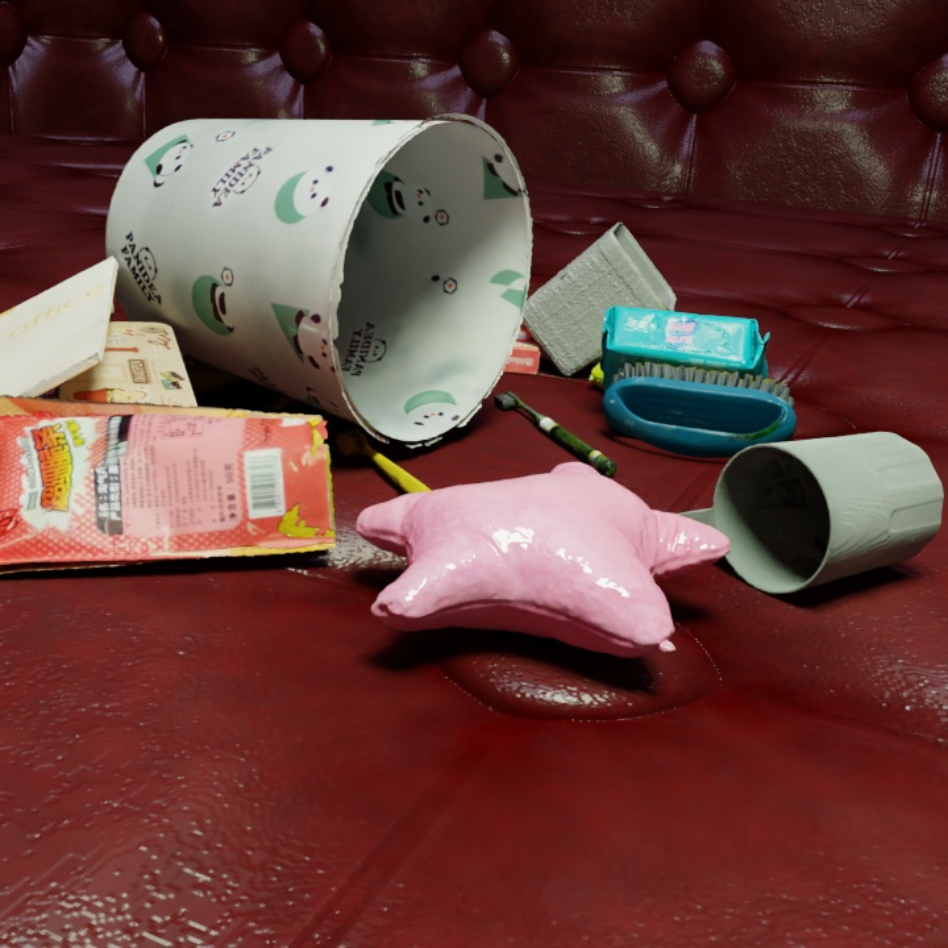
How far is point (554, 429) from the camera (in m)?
0.919
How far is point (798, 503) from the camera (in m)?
0.667
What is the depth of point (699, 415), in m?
0.883
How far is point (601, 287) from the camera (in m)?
1.063
